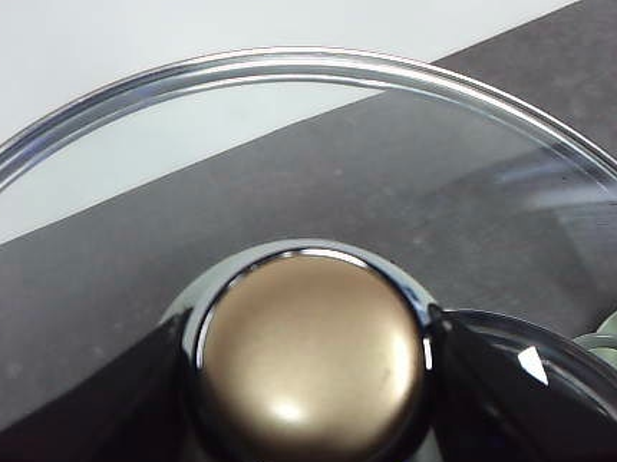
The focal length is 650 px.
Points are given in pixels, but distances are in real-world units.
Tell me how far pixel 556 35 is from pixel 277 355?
965 millimetres

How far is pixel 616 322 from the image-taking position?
1.840 ft

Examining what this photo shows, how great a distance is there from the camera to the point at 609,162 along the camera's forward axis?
0.192 metres

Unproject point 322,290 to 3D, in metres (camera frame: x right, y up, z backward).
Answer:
(0.002, -0.011, -0.118)

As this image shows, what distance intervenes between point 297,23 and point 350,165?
0.186 metres

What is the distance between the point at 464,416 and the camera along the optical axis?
0.363ft

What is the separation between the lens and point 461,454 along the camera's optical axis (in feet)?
0.372

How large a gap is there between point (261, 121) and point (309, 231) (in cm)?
21.9

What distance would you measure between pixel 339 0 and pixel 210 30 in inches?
6.72

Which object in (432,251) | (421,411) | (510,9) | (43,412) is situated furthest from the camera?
(510,9)

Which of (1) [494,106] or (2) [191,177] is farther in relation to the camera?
(2) [191,177]

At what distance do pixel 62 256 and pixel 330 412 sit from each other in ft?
2.267

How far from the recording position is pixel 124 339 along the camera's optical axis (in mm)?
641

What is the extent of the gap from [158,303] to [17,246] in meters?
0.216

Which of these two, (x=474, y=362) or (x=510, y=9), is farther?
(x=510, y=9)

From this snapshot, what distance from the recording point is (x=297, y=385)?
0.363 ft

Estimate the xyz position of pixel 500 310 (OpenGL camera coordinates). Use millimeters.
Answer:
(176, -73, -605)

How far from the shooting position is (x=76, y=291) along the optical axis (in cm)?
69.5

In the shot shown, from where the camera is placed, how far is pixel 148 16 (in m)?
0.692

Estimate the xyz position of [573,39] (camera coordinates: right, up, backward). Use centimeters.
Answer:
(38.2, 27.7, -93.1)

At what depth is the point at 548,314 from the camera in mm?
595

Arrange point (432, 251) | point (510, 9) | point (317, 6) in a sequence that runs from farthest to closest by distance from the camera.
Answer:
1. point (510, 9)
2. point (317, 6)
3. point (432, 251)

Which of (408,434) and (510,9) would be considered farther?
(510,9)
